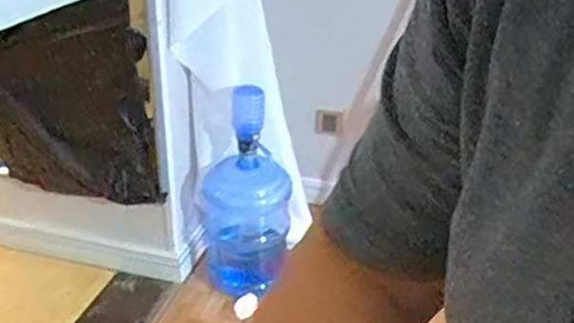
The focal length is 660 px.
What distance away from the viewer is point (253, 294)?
186.1 centimetres

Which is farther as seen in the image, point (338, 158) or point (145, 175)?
point (338, 158)

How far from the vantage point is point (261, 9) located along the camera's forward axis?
5.965ft

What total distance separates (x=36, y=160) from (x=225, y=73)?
2.045ft

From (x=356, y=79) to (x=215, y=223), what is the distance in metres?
0.70

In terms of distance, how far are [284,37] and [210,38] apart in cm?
34.1

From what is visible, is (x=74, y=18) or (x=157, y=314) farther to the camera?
(x=157, y=314)

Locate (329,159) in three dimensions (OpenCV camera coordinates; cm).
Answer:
(14.4, -0.7, 221.7)

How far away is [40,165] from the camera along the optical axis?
193.1cm

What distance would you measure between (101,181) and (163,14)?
1.594 feet

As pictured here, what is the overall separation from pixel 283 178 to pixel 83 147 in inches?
20.99

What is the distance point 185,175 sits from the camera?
6.077ft

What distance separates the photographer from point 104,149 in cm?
172.4

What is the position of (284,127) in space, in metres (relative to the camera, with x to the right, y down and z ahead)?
(-0.008, -0.107, 2.054)

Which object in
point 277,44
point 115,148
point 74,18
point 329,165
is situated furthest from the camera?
point 329,165

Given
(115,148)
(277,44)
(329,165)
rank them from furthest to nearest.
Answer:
(329,165), (277,44), (115,148)

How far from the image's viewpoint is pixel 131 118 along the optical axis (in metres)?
1.71

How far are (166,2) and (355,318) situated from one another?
1284 mm

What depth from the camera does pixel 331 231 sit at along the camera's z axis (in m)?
0.38

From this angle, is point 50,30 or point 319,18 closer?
point 50,30

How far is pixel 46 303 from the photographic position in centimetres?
184.4

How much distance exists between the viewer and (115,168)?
1752mm

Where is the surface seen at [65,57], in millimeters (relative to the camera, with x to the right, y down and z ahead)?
(-505, -238, 1499)
